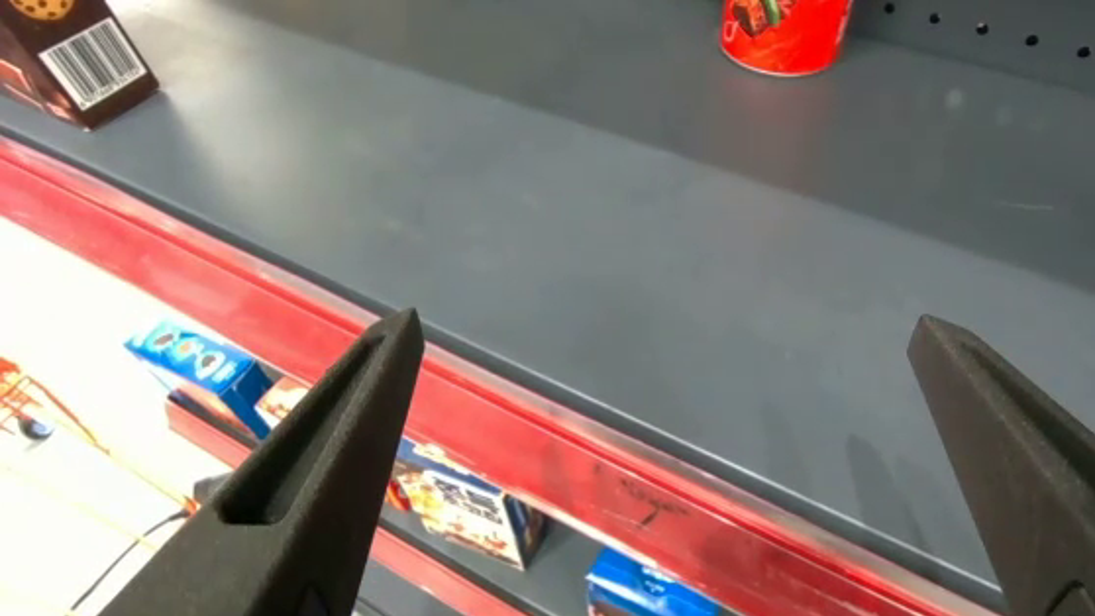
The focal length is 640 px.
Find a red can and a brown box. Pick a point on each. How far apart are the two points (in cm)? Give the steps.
Red can: at (782, 32), depth ≈ 35.5 cm
Brown box: at (75, 71), depth ≈ 30.9 cm
Offset in the image plane ≈ 35.7 cm
Depth offset = 35.5 − 30.9 = 4.6 cm
Distance = √(offset in the image plane² + depth offset²) = √(35.7² + 4.6²) = 36.0 cm
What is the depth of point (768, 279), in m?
0.258
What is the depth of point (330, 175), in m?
0.302
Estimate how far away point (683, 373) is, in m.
0.230
